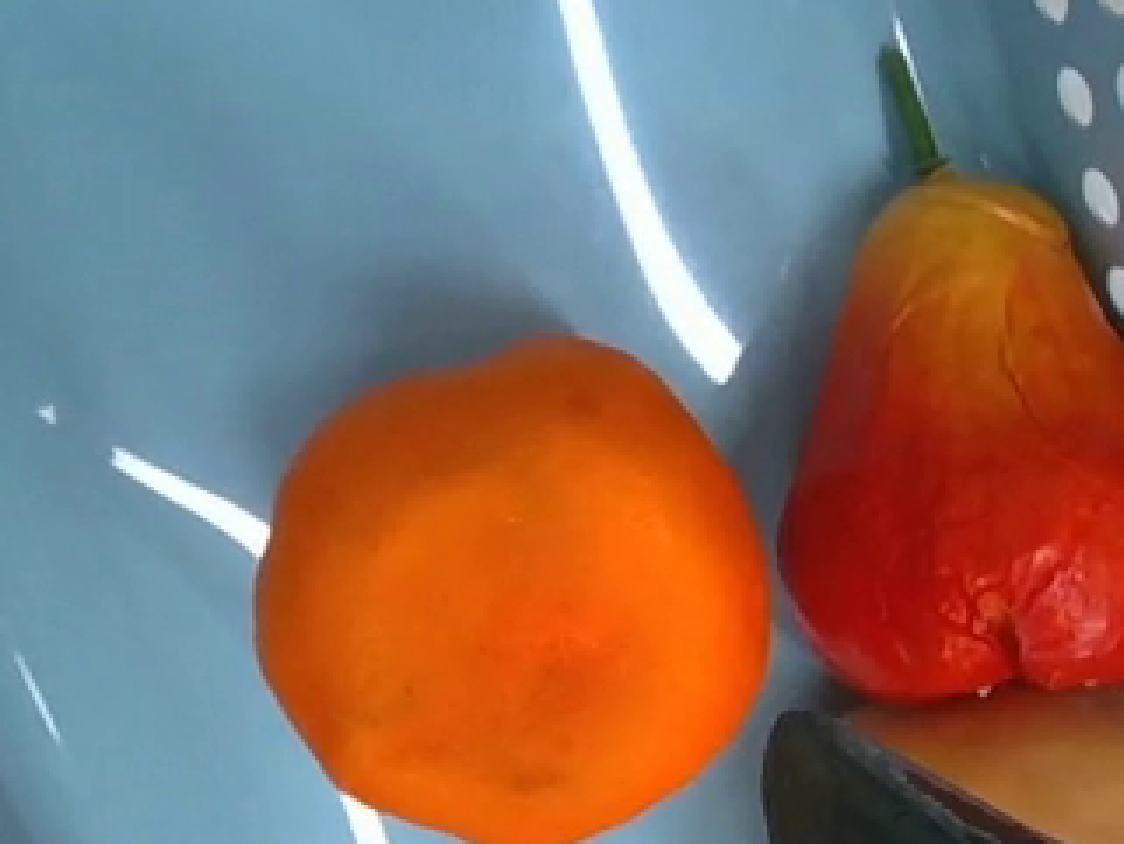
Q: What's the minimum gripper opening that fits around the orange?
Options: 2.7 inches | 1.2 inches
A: 2.7 inches
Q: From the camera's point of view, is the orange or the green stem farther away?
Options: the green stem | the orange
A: the green stem
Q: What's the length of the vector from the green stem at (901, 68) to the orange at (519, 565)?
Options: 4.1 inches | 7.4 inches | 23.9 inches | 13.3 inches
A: 4.1 inches
